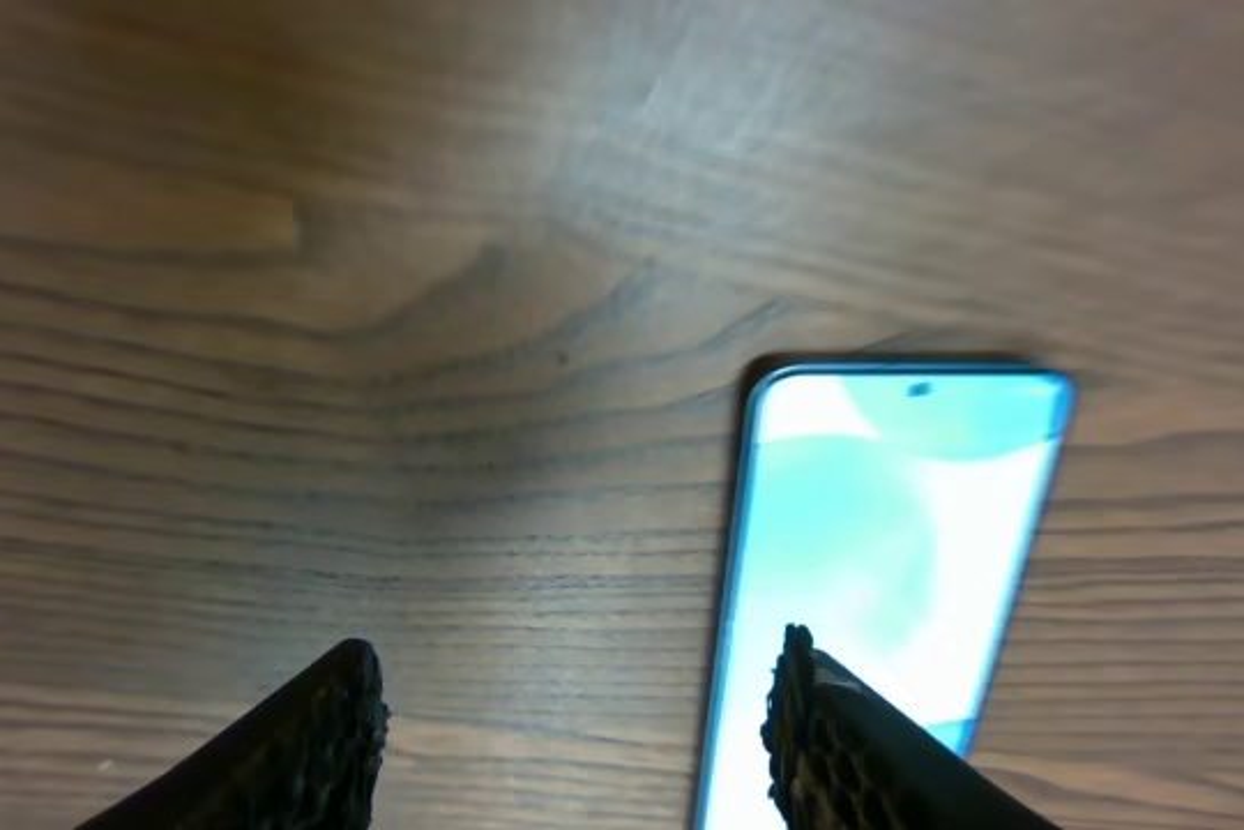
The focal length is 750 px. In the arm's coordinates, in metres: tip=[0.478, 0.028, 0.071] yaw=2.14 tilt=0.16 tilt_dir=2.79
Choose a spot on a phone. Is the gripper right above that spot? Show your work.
Phone: pixel (897, 450)
Where the gripper would land: (541, 446)
Error right in the picture ≈ 0.080 m
Error up in the picture ≈ 0.000 m
Picture right, in the arm's axes = (cos(yaw), sin(yaw)) = (cos(2.14), sin(2.14)) = (-0.539, 0.842)
Picture up, in the arm's axes = (-sin(yaw), cos(yaw)) = (-0.842, -0.539)
Move = error right × picture right + error up × picture up = 0.080 × (-0.539, 0.842) + 0.000 × (-0.842, -0.539) = (-0.043, 0.067) m
Target = tip + move = (0.478, 0.028) + (-0.043, 0.067) = (0.435, 0.095) m
Distance to move = √((-0.043)² + 0.067²) = 0.080 m
Lined up (within 0.02 m)? 0.080 ≥ 0.02, so no
